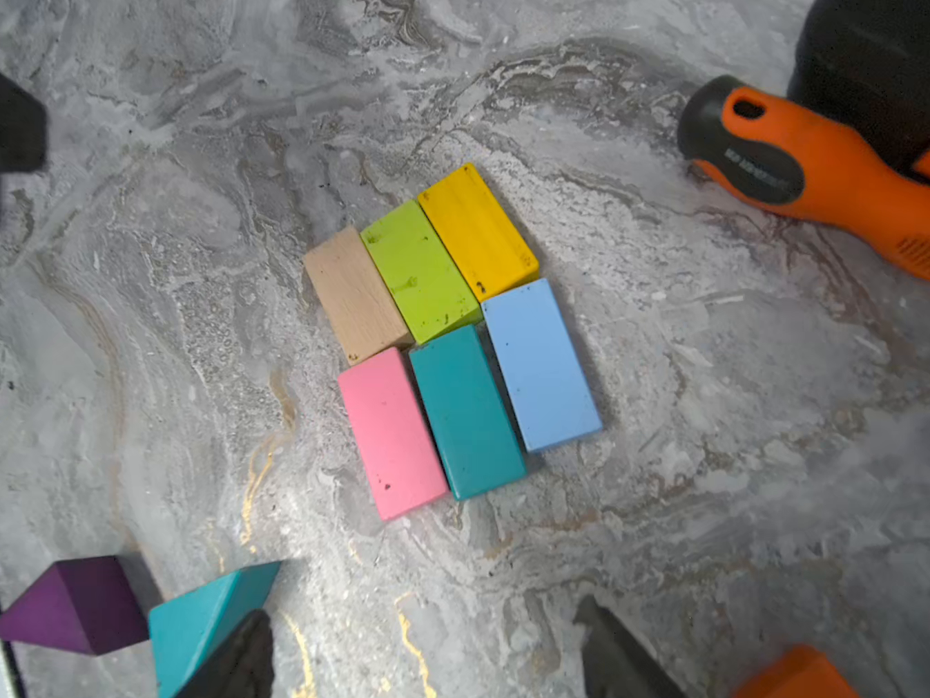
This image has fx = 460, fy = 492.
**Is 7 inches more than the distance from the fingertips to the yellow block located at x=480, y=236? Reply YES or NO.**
YES.

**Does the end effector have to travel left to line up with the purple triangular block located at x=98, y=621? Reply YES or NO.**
YES.

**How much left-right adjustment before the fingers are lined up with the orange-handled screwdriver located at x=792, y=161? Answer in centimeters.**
Right: 10.0 centimeters.

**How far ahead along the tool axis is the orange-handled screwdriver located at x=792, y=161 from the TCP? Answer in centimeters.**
7.7 centimeters.

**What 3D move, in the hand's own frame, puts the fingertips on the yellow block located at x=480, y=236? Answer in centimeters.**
Right: 1.6 centimeters, up: 5.6 centimeters, forward: 9.8 centimeters.

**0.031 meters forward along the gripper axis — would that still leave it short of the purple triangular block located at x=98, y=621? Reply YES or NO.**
YES.

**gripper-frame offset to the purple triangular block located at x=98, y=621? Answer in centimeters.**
Left: 12.2 centimeters, down: 6.4 centimeters, forward: 5.0 centimeters.

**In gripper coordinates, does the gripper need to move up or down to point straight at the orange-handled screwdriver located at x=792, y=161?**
Up.

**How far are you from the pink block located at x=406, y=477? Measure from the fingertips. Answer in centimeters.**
5.5 centimeters.

